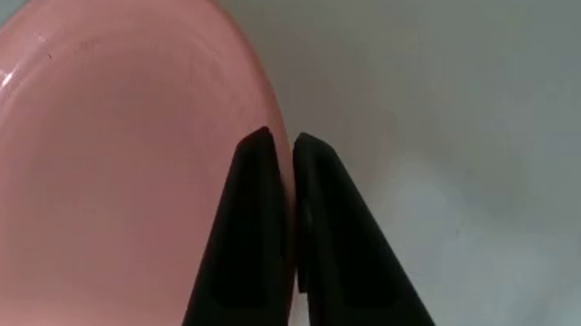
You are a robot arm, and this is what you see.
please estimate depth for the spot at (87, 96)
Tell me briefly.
Roughly 16.2 cm from the viewpoint.
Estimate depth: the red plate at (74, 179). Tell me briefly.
It's about 16.4 cm away.
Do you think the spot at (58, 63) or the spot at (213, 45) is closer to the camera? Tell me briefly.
The spot at (213, 45) is closest.
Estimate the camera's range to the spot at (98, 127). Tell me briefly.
Close to 16.1 cm.
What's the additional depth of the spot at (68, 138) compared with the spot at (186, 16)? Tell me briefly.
by 2.8 cm
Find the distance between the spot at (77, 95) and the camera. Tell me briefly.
16.4 cm, roughly.
